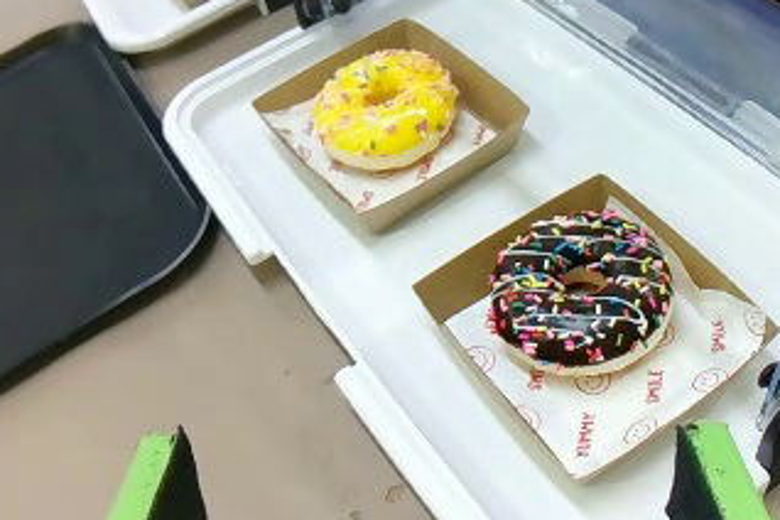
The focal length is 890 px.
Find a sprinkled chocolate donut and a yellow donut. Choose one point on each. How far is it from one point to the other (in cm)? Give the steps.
Sprinkled chocolate donut: pixel (580, 285), depth ≈ 44.1 cm
Yellow donut: pixel (388, 106), depth ≈ 55.5 cm
Offset across the image ≈ 14.7 cm
Depth offset = 55.5 - 44.1 = 11.4 cm
Distance = √(offset across the image² + depth offset²) = √(14.7² + 11.4²) = 18.6 cm
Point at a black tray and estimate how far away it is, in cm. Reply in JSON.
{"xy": [25, 204], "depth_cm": 58.2}
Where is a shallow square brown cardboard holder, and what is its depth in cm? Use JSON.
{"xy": [486, 99], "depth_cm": 56.3}
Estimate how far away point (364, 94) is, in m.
0.567
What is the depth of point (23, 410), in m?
0.463
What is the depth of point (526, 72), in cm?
61.6
